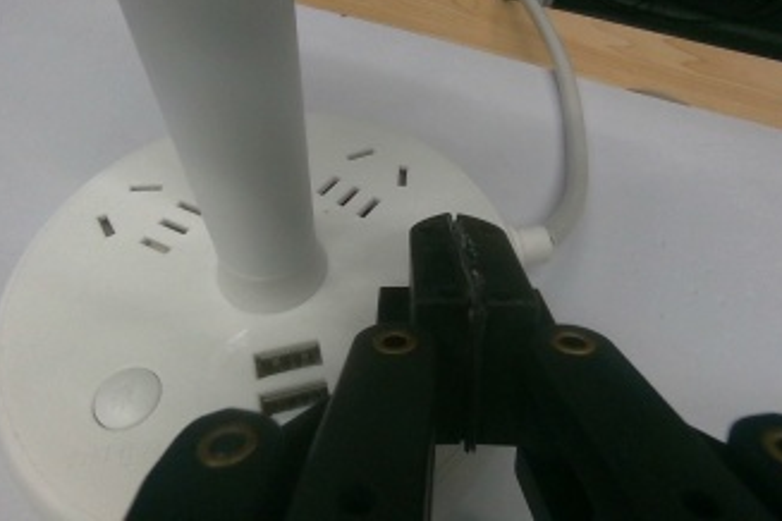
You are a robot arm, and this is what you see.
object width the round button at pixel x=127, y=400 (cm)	1.2
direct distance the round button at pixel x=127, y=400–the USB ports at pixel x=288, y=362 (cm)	3.0
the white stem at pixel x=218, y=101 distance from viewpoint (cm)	7.3
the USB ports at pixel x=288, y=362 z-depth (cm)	10.4
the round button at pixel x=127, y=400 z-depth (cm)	9.8
